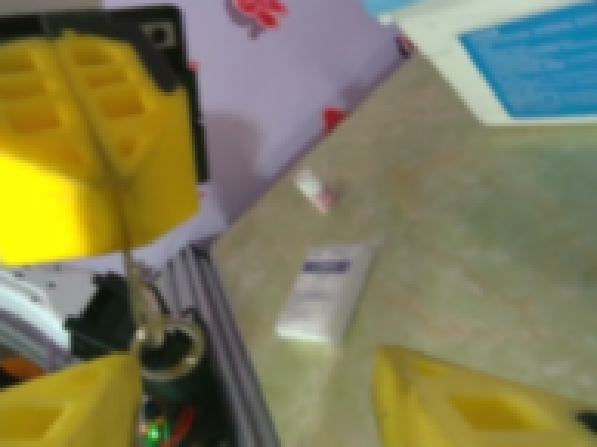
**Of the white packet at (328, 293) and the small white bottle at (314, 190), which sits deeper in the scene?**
the small white bottle

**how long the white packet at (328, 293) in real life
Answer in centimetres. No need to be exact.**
10 cm

